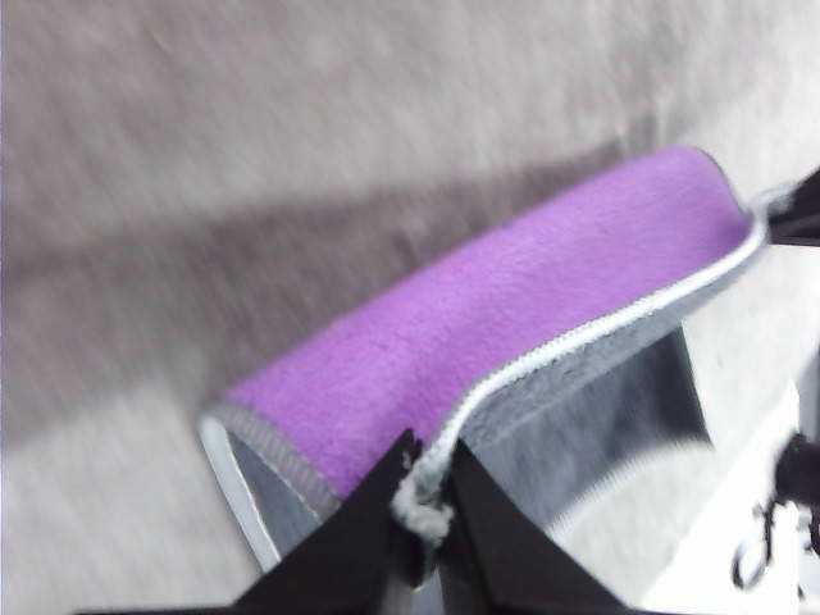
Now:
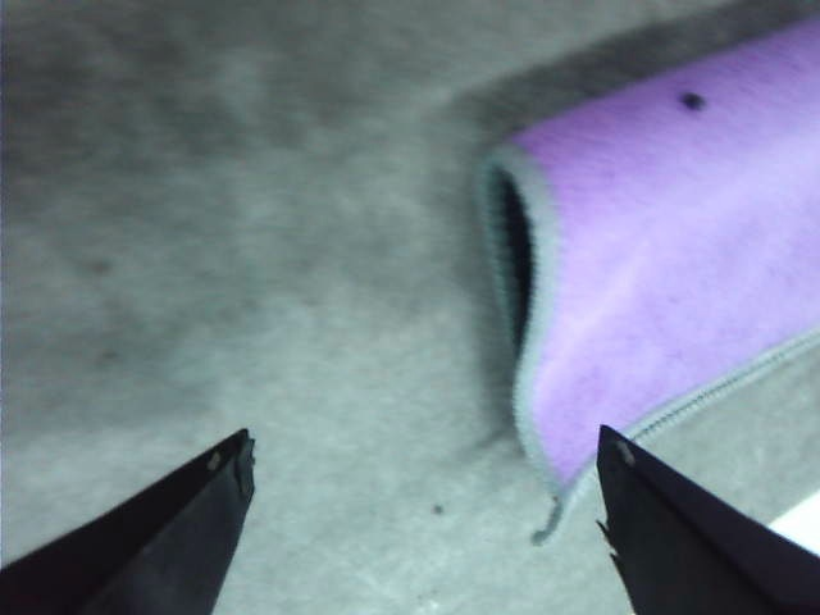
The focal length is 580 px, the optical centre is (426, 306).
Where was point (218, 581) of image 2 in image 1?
on the gripper
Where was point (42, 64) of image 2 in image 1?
out of view
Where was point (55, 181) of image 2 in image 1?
out of view
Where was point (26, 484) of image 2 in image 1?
out of view
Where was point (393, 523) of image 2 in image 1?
out of view
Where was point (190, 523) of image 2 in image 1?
on the gripper
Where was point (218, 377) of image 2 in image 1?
out of view
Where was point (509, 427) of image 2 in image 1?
out of view
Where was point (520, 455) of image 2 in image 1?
out of view
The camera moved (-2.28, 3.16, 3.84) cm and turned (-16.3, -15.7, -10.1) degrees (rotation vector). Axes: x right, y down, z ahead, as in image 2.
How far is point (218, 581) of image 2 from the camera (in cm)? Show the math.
In image 1: it moves with the camera, so can't triangulate
Depth ≈ 10.6 cm
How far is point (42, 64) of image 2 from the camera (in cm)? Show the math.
In image 1: out of view, so can't triangulate
Depth ≈ 9.2 cm
